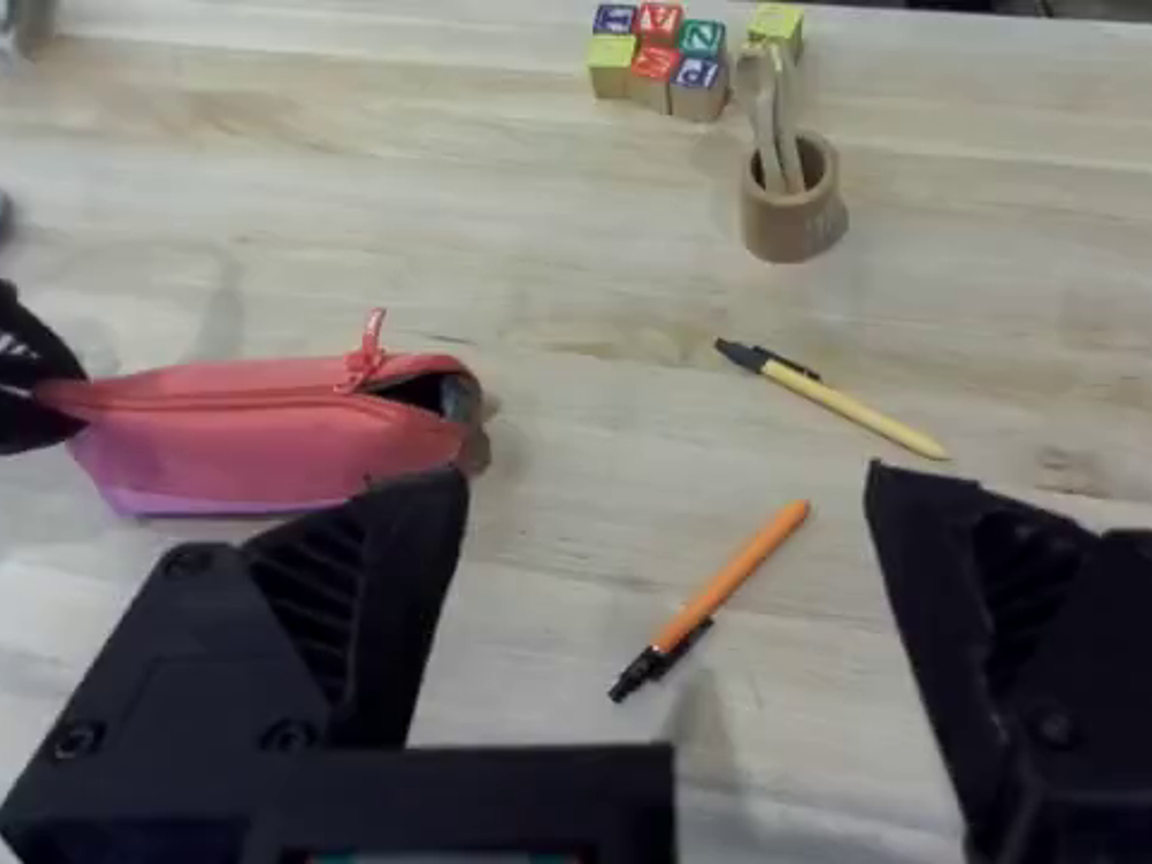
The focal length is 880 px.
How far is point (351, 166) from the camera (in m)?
0.618
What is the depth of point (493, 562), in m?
0.484
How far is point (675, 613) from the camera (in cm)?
46.2
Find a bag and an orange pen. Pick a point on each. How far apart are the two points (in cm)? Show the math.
Bag: at (267, 433), depth ≈ 44.4 cm
Orange pen: at (711, 598), depth ≈ 45.6 cm
Difference in the image plane ≈ 24.1 cm
Depth difference = 45.6 - 44.4 = 1.2 cm
Total distance = √(difference in the image plane² + depth difference²) = √(24.1² + 1.2²) = 24.1 cm
